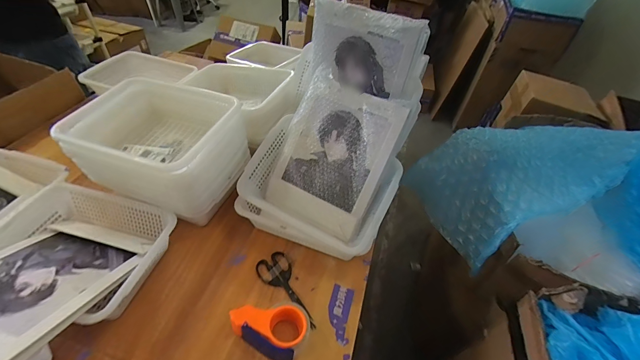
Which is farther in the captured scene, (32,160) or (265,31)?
(265,31)

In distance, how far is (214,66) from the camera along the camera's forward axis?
1.050m

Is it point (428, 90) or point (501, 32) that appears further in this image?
point (428, 90)

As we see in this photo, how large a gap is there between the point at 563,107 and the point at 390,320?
3.814 feet

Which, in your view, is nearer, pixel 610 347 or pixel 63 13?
pixel 610 347

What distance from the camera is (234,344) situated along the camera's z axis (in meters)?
0.619

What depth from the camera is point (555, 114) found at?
3.642ft

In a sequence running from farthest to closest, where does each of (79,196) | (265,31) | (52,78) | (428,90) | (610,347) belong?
1. (428,90)
2. (265,31)
3. (52,78)
4. (79,196)
5. (610,347)

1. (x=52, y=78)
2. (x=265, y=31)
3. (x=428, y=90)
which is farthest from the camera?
(x=428, y=90)

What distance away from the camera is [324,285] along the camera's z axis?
71.7 centimetres

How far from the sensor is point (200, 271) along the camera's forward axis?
2.372 ft

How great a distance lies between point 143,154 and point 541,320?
0.953 meters

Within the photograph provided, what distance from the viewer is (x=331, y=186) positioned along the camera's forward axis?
75.3 centimetres

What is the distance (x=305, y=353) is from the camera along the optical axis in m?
0.617

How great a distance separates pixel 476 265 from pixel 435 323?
0.909m

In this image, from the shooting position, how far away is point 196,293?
0.685 meters

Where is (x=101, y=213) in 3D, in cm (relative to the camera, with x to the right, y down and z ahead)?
(-56.9, 8.6, 78.5)

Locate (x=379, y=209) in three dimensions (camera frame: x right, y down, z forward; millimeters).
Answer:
(139, 69, 702)

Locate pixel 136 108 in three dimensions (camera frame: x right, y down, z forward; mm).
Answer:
(-494, -194, 814)

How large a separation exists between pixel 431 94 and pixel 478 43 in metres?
0.539

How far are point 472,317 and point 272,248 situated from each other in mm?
652

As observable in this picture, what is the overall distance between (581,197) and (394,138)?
1.537 ft

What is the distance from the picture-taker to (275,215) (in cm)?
72.4
